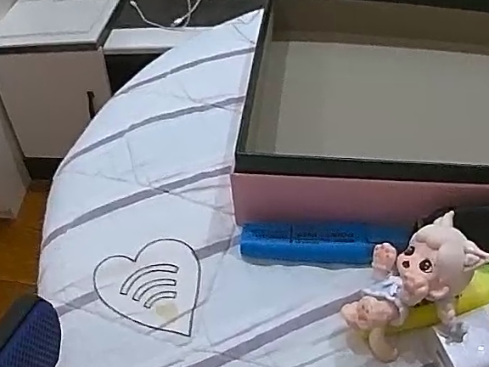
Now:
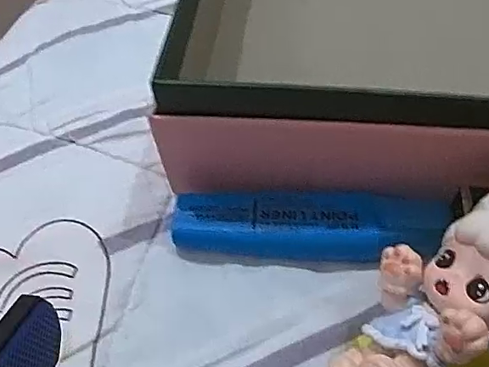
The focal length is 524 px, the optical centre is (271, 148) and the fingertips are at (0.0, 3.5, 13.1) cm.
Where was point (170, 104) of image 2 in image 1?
[243, 166]
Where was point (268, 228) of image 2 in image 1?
[300, 242]
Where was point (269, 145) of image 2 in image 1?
[302, 192]
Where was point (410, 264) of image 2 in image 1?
[390, 253]
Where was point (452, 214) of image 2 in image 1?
[414, 229]
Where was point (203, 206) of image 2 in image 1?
[259, 229]
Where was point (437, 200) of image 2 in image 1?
[407, 226]
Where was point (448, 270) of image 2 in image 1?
[410, 256]
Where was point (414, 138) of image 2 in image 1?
[395, 188]
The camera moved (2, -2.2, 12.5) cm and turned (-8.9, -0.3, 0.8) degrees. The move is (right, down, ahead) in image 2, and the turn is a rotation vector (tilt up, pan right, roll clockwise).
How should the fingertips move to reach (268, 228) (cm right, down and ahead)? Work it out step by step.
In image 1: (300, 242)
Lens distortion: small
Corrected for the turn = (300, 242) rotated by (8.9, 0.3, -0.8) degrees = (303, 159)
Disparity in y = 159 − 228 = -69 px
Pixels from centre = 159 − 148 = 11 px
Depth = (focal length × move down − pixels from centre × move ahead) / disparity = (524 × (-2.2) − 11 × 12.5) / (-69) = (-1152.8 − 137.5) / (-69) = -1290.3 / (-69) = 18.7 cm
Right of the camera = (x − centre x) × depth / focal length = (268 − 271) × 18.7 / 524 = -0.1 cm
Down from the camera = (y − centre y) × depth / focal length = (228 − 148) × 18.7 / 524 = 2.9 cm
Offset = (right, down, depth) − fingertips = (-0.1, 2.9, 18.7) − (0.0, 3.5, 13.1) = (-0.1, -0.6, 5.6) cm
Would the fingertips close on that exact spot? no
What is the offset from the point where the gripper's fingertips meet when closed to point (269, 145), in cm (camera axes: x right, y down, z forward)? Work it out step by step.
In image 1: (302, 192)
Lens distortion: small
Corrected for the turn = (302, 192) rotated by (8.9, 0.3, -0.8) degrees = (305, 110)
Disparity in x = 305 − 269 = 36 px
Pixels from centre = 305 − 271 = 34 px
Depth = (focal length × move right − pixels from centre × move ahead) / disparity = (524 × 2 − 34 × 12.5) / 36 = (1048 − 425) / 36 = 623 / 36 = 17.3 cm
Right of the camera = (x − centre x) × depth / focal length = (269 − 271) × 17.3 / 524 = -0.1 cm
Down from the camera = (y − centre y) × depth / focal length = (145 − 148) × 17.3 / 524 = -0.1 cm
Offset = (right, down, depth) − fingertips = (-0.1, -0.1, 17.3) − (0.0, 3.5, 13.1) = (-0.1, -3.6, 4.2) cm
Would the fingertips close on that exact spot? no
